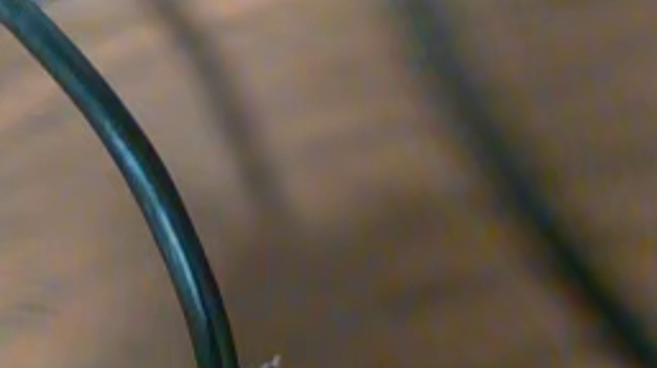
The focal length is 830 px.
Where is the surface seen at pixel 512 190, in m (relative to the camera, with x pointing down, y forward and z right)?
(0.001, 0.120, 0.025)

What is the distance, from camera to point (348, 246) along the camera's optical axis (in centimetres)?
11.8

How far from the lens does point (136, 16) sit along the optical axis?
13.1cm

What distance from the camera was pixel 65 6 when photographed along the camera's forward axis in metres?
0.132

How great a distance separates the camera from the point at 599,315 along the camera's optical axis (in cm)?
11.4

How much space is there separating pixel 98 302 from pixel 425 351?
46 millimetres

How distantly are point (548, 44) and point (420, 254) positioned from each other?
3.7 cm

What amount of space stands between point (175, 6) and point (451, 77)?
4.5 centimetres

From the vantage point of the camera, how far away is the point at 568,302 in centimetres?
11.5

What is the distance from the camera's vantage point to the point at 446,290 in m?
0.116

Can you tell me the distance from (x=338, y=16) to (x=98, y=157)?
43 millimetres

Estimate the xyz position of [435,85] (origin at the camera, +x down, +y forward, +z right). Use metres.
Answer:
(-0.014, 0.126, 0.015)

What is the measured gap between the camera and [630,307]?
4.51 inches

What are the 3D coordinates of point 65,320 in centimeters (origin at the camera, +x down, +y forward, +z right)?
(2.0, 11.5, -3.8)

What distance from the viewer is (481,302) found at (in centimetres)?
11.5

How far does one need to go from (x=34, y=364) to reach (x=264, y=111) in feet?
0.164

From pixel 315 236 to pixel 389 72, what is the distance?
0.091 feet

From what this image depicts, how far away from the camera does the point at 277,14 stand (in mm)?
131
